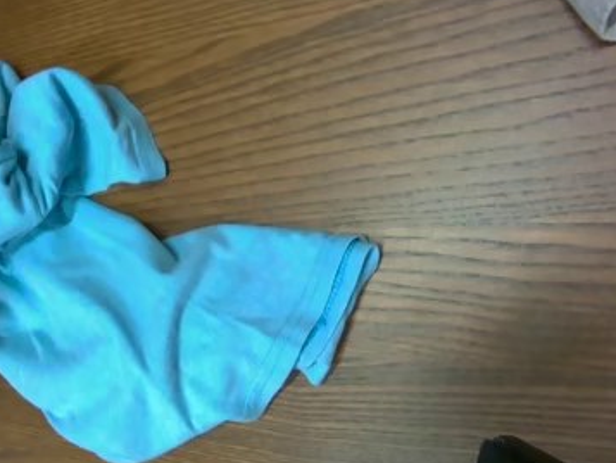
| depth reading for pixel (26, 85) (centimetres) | 34 |
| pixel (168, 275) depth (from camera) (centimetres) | 32 |
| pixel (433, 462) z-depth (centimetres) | 30 |
